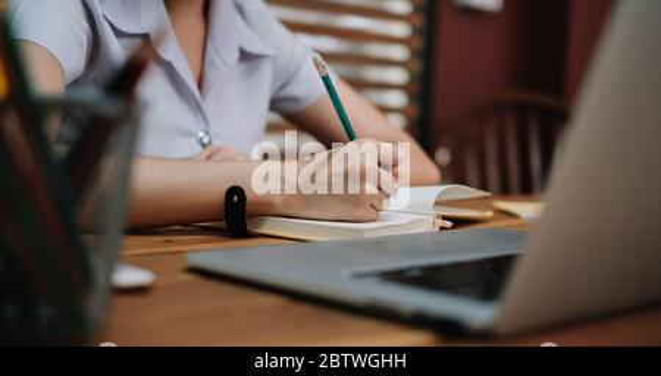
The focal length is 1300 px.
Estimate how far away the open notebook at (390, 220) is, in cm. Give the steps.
Opposite edges: (247, 220), (490, 196)
Real span: about 15.0 cm
Span in pixels = sqrt((490 - 247)^2 + (220 - 196)^2) = 244 px
Depth = focal length * real span / span in pixels = 1300 * 15.0 / 244 = 79.9 cm
